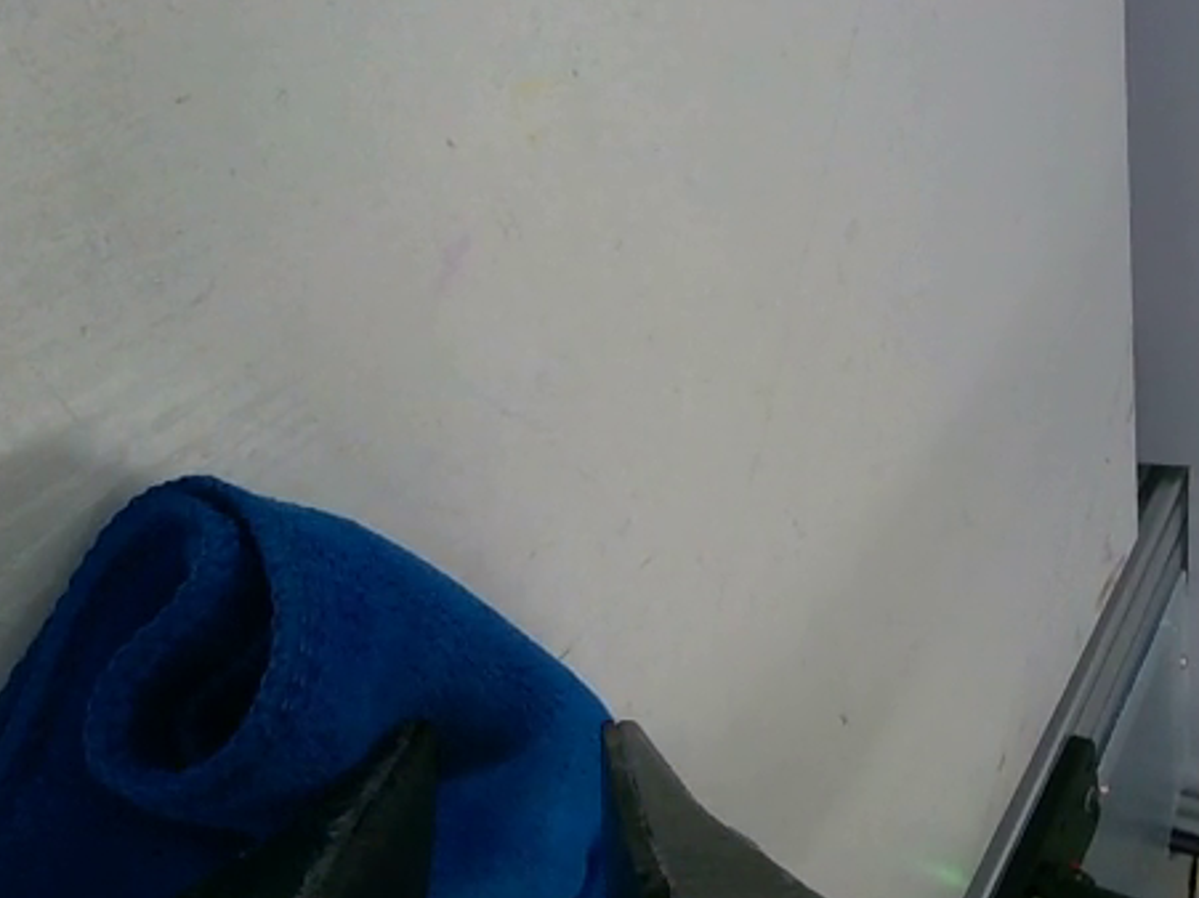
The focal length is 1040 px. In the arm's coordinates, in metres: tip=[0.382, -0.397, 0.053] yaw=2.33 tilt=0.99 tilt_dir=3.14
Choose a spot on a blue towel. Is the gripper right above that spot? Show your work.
Blue towel: pixel (235, 641)
Where the gripper would land: (509, 726)
Gap right in the image ≈ -0.034 m
Gap up in the image ≈ 0.016 m
Image right, in the arm's axes = (cos(yaw), sin(yaw)) = (cos(2.33), sin(2.33)) = (-0.688, 0.725)
Image up, in the arm's axes = (-sin(yaw), cos(yaw)) = (-0.725, -0.688)
Move = gap right × image right + gap up × image up = -0.034 × (-0.688, 0.725) + 0.016 × (-0.725, -0.688) = (0.012, -0.036) m
New position = tip + move = (0.382, -0.397) + (0.012, -0.036) = (0.394, -0.433) m
Distance to move = √(0.012² + (-0.036)²) = 0.038 m
Lined up (within 0.02 m)? 0.038 ≥ 0.02, so no
